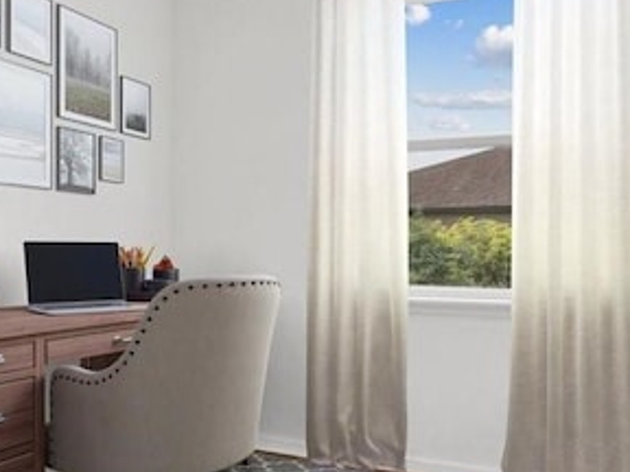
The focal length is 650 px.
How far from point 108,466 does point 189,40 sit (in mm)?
2452

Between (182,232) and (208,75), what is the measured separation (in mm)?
859

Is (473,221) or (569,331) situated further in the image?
(473,221)

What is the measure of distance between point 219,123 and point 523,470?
224cm

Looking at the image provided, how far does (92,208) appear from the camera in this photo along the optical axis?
9.94ft

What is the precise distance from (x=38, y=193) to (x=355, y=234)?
1.39m

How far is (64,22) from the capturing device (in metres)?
2.87

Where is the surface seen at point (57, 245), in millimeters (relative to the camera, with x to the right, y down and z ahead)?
(-1000, 42, 2517)

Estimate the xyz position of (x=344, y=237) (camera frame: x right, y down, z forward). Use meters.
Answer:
(0.13, 0.01, 3.03)

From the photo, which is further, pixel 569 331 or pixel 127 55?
pixel 127 55

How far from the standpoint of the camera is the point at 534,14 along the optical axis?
2.73m

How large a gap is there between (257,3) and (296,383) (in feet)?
6.46

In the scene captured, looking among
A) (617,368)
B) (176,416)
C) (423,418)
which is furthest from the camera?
(423,418)

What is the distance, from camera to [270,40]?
3.37 meters

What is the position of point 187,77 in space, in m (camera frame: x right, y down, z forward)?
(-0.70, -0.86, 3.58)

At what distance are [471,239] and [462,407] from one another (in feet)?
2.55

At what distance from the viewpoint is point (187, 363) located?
181 centimetres

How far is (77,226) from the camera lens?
294 centimetres

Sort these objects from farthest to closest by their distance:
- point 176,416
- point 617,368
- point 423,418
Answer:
point 423,418 → point 617,368 → point 176,416

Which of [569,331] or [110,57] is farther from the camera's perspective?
[110,57]

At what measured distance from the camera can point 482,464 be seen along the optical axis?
9.49 feet

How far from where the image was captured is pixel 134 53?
333 centimetres

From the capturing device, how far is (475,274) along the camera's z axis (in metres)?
3.07
